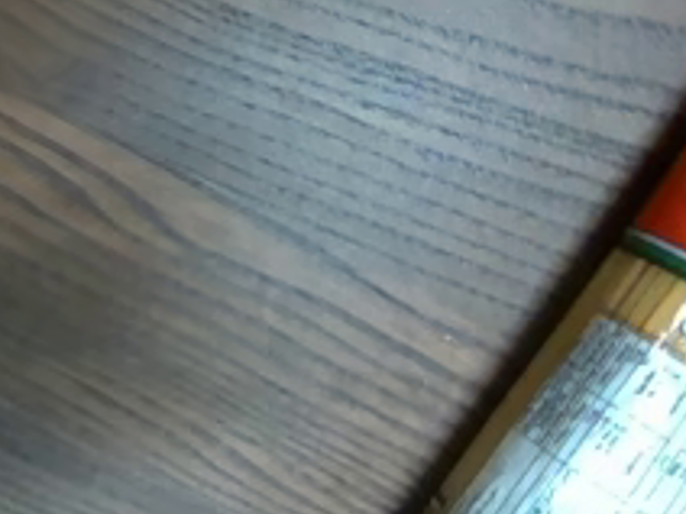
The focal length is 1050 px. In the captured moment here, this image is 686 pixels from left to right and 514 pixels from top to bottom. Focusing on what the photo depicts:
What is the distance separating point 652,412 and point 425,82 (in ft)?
0.29

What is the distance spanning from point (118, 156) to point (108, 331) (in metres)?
0.04

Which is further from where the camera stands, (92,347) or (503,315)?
(503,315)

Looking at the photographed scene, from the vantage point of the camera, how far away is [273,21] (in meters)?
0.25

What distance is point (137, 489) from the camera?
0.26 m

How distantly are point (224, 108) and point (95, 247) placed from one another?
45mm

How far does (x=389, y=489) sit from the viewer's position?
10.78 inches

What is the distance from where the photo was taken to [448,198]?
26.4 centimetres

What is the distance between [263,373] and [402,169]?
5.9 centimetres

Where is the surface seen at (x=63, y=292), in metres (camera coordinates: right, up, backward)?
(-0.067, -0.008, -0.246)

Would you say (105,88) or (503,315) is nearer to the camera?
(105,88)

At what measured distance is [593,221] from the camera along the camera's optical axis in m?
0.27

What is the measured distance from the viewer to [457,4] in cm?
25.6

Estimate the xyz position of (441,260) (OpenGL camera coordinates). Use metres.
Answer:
(0.022, -0.001, -0.266)

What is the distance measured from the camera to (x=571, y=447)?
9.87 inches

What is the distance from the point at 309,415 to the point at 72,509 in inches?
2.51

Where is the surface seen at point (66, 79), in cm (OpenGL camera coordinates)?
(-6.4, 4.1, -23.7)

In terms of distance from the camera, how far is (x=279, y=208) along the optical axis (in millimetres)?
254

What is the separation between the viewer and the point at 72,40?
0.775 feet

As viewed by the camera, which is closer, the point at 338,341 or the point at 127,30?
the point at 127,30

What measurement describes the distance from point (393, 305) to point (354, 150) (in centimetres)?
3.9
